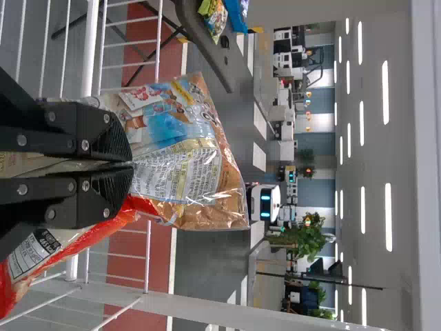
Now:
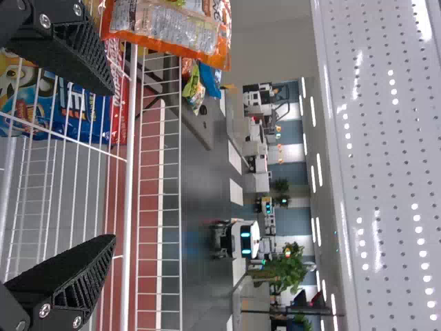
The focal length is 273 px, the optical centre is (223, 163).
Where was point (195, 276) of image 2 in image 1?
[211, 234]
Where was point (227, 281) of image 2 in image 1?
[244, 243]
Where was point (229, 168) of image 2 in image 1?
[253, 132]
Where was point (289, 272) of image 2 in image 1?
[308, 241]
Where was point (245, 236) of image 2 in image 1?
[265, 199]
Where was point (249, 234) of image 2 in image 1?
[270, 198]
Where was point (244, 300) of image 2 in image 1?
[261, 262]
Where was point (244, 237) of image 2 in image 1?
[264, 200]
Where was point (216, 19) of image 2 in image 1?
out of view
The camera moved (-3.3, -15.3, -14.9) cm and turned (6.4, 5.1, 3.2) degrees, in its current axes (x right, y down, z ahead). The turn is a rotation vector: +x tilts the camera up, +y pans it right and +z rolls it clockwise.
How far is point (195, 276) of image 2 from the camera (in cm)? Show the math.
Same point in image 1: (211, 234)
Lens distortion: small
With the camera's turn undone = (211, 234) rotated by (-6.4, -5.1, -3.2) degrees = (191, 270)
Disparity in y = 270 − 276 = -6 px, too small to triangulate
Depth ≈ 359.1 cm
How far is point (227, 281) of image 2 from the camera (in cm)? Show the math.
Same point in image 1: (244, 243)
Lens distortion: small
With the camera's turn undone = (244, 243) rotated by (-6.4, -5.1, -3.2) degrees = (225, 276)
Disparity in y = 276 − 281 = -5 px, too small to triangulate
Depth ≈ 507.7 cm
